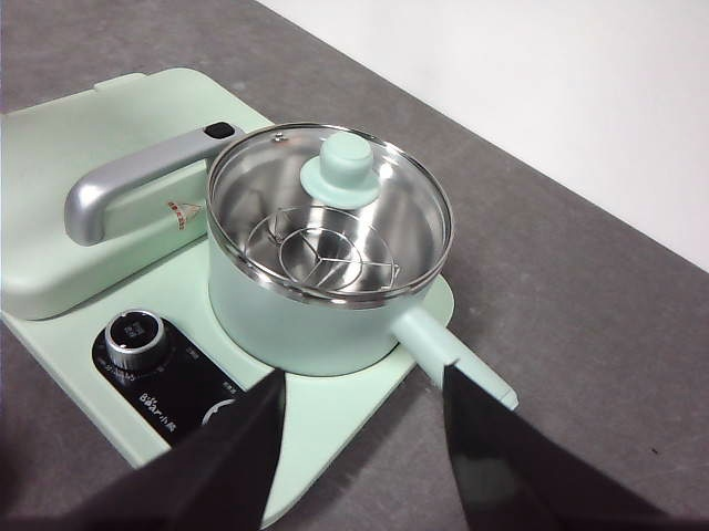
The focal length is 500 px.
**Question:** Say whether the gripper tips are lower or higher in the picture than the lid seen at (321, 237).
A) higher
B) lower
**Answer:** B) lower

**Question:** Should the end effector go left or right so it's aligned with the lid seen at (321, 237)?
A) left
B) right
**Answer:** A) left

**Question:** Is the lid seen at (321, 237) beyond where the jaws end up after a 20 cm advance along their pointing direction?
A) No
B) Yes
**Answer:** B) Yes

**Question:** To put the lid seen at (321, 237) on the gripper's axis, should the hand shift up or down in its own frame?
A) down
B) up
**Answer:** A) down

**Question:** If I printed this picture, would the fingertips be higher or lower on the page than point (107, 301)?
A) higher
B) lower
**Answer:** B) lower

